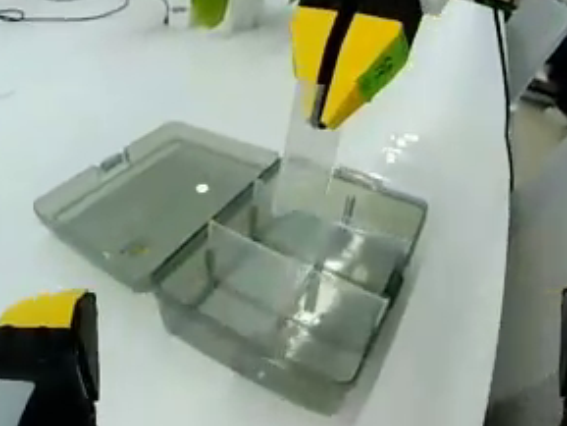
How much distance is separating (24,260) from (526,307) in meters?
0.362

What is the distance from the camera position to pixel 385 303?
20.8cm

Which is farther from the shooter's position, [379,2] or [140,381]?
[140,381]

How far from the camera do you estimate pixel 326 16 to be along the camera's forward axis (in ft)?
0.505

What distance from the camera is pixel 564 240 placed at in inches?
10.70

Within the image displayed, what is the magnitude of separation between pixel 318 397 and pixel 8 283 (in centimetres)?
20.7

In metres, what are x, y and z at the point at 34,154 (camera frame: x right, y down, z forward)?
(-0.239, -0.042, 0.342)

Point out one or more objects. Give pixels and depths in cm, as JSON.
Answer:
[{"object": "divider", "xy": [312, 163], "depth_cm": 17.3}, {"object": "box", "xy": [203, 279], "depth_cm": 25.6}]

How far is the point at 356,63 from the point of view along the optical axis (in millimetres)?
146

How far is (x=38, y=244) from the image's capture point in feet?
0.873

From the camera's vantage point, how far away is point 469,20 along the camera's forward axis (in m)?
1.095

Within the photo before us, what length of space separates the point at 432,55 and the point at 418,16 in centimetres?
65.8

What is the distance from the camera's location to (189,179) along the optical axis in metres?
0.314

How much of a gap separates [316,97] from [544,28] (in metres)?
1.215

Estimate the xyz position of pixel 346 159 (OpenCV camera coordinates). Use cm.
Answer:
(6.2, -5.2, 40.1)

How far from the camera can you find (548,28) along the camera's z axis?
0.944m

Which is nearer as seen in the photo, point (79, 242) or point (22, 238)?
point (79, 242)

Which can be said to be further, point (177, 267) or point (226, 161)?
point (226, 161)
